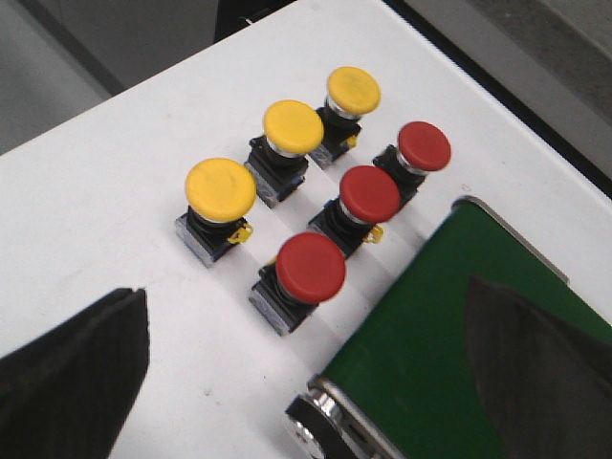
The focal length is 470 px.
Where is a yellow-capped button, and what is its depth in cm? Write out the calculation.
Location: (354, 88)
Opposite edges: (334, 70), (374, 109)
Span in pixels = √((374 − 334)² + (109 − 70)²) = 56 px
Real span ≈ 3.7 cm
Distance = focal length × real span / span in pixels = 470 × 3.7 / 56 = 31.1 cm
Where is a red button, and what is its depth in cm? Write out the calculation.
Location: (311, 268)
Opposite edges: (285, 242), (335, 293)
Span in pixels = √((335 − 285)² + (293 − 242)²) = 71 px
Real span ≈ 3.7 cm
Distance = focal length × real span / span in pixels = 470 × 3.7 / 71 = 24.5 cm
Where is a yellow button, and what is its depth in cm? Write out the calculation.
Location: (220, 185)
Opposite edges: (185, 190), (255, 190)
Span in pixels = 255 − 185 = 70 px
Real span ≈ 3.7 cm
Distance = focal length × real span / span in pixels = 470 × 3.7 / 70 = 24.8 cm
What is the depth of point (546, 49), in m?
0.405
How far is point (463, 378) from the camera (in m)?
0.248
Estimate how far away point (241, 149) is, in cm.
35.5
